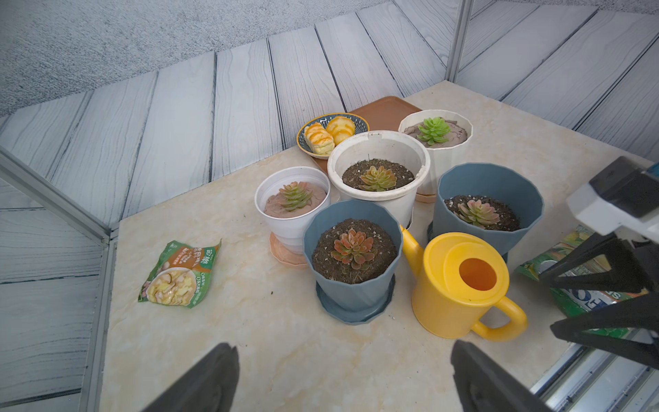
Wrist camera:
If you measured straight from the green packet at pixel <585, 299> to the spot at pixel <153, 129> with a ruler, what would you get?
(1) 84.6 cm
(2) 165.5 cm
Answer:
1
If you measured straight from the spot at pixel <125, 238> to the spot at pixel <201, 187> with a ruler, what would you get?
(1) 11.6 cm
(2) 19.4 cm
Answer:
2
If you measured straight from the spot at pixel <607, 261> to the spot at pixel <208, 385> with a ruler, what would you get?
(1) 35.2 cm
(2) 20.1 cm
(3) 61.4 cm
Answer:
1
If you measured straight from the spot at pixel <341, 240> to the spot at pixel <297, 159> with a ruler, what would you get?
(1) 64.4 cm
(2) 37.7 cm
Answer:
2
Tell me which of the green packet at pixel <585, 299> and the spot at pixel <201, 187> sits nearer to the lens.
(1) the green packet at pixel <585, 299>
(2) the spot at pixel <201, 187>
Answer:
1
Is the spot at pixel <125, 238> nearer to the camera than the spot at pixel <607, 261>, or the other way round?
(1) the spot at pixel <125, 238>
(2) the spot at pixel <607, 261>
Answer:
2
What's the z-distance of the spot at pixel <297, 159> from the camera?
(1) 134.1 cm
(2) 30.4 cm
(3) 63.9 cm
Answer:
3
